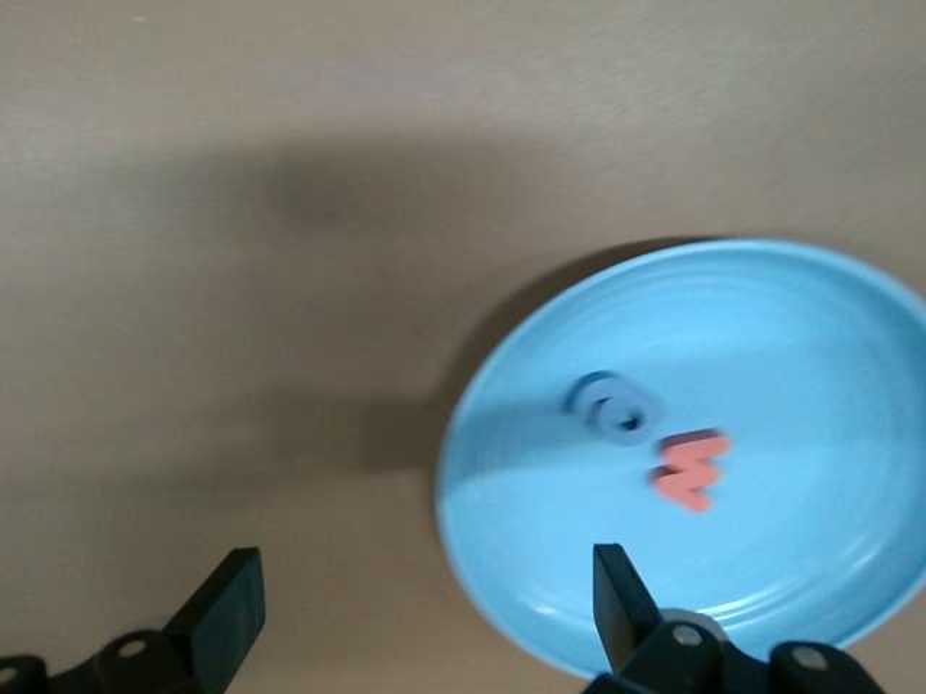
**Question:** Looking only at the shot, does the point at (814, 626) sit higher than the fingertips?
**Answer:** no

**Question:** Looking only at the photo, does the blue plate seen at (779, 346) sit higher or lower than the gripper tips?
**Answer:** higher

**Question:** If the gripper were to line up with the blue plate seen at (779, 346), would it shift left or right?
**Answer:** right

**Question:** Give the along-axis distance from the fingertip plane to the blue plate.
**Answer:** 5.0 cm

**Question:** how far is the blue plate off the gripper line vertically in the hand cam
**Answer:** up: 5.5 cm

